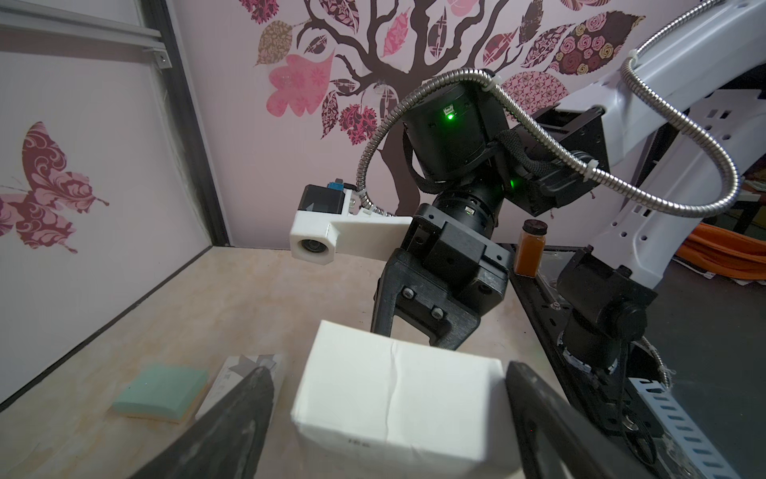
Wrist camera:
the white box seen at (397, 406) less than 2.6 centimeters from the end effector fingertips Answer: Yes.
